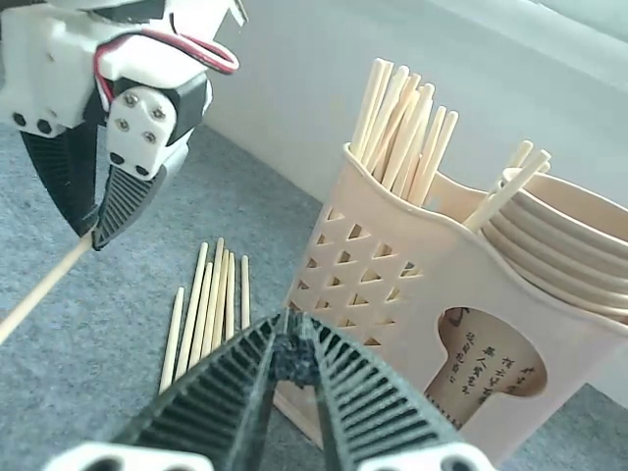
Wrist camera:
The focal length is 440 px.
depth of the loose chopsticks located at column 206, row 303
approximately 0.315 m

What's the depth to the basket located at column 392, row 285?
approximately 0.208 m

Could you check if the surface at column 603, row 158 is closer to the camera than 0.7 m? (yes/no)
yes

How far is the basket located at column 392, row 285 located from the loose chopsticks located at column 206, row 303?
approximately 0.160 m

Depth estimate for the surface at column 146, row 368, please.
approximately 0.256 m

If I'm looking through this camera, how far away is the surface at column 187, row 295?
approximately 0.319 m

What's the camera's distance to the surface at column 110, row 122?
approximately 0.163 m

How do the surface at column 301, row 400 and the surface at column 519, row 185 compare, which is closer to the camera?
the surface at column 519, row 185

